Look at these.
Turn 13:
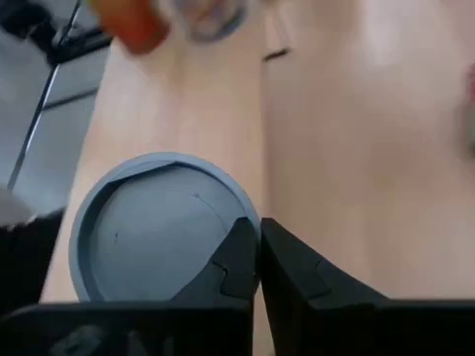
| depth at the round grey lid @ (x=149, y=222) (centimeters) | 11 |
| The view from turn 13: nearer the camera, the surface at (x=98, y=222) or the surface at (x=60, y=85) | surface at (x=98, y=222) |
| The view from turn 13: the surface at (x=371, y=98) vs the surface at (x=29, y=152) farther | surface at (x=29, y=152) |
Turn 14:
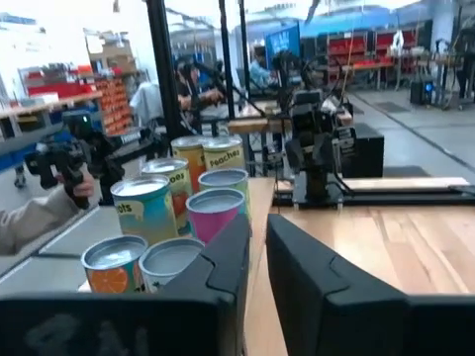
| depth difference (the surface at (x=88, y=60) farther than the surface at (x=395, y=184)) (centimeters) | 349 |
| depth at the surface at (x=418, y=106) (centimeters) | 494 |
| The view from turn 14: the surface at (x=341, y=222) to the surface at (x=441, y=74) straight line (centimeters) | 512 |
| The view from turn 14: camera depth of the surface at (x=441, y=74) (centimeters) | 475 |
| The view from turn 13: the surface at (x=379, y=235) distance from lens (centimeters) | 32 |
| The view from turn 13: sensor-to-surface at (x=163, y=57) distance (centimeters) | 34 |
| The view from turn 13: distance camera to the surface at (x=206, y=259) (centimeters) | 11 |
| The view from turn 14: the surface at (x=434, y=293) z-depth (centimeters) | 50 |
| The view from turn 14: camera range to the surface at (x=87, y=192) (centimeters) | 85 |
